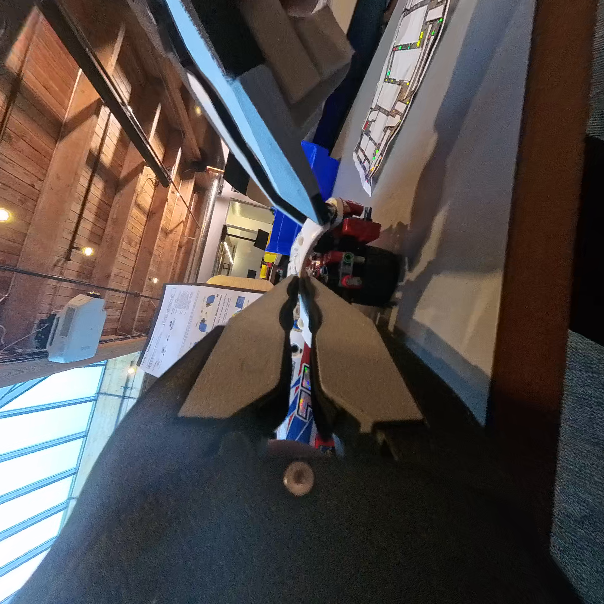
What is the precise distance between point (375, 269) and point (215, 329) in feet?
0.379

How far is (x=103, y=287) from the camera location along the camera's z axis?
3925 millimetres

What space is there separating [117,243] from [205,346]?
205.58 inches

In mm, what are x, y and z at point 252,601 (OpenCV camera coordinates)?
(-7, 44, 37)

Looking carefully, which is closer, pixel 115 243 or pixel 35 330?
pixel 35 330

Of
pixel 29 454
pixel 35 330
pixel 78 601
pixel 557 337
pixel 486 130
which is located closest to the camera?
pixel 78 601

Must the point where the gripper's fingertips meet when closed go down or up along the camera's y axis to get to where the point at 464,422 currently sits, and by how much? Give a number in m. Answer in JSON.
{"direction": "down", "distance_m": 0.045}

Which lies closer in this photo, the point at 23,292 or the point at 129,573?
the point at 129,573

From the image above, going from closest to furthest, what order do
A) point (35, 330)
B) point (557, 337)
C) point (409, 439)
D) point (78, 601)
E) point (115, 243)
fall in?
point (78, 601) → point (409, 439) → point (557, 337) → point (35, 330) → point (115, 243)

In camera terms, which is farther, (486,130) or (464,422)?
(486,130)

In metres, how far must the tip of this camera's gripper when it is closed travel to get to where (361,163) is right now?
0.244

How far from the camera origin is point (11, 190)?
2611 millimetres

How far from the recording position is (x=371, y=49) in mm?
416

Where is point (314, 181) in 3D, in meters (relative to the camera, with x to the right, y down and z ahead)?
(0.006, -0.055, 0.116)

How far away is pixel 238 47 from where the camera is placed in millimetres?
87

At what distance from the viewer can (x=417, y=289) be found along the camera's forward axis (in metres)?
0.147

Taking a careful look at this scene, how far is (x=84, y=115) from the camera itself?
3.090m

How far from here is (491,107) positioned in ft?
0.398

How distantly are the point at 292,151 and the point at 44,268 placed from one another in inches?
162.77

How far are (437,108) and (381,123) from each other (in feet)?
0.417

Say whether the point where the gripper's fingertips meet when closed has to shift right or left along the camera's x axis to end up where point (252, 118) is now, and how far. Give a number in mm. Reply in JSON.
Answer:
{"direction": "left", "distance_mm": 19}

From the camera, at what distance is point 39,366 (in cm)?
271.3

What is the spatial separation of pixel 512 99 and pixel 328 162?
40.6cm

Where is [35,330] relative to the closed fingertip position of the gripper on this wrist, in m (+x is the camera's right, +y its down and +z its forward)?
(-2.804, 0.318, 2.517)

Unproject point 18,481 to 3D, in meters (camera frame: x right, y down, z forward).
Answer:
(-5.413, 3.435, 4.842)

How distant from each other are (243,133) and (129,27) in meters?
5.658

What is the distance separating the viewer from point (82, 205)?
11.789 feet
